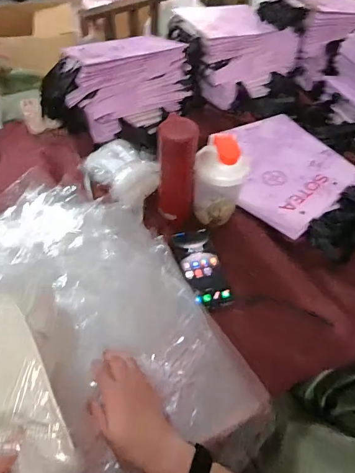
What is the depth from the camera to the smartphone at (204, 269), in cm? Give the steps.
Opposite edges: (185, 232), (217, 308)
Actual size across the view ~ 15.3 cm
Apparent size = sqrt((217 - 185)**2 + (308 - 232)**2) = 82 px
Focal length ~ 360 px
Depth = focal length * actual size / apparent size = 360 * 15.3 / 82 = 67.2 cm
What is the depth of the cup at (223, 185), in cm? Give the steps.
Opposite edges: (221, 133), (219, 226)
Actual size across the view ~ 17.6 cm
Apparent size = sqrt((221 - 219)**2 + (226 - 133)**2) = 93 px
Depth = focal length * actual size / apparent size = 360 * 17.6 / 93 = 68.1 cm
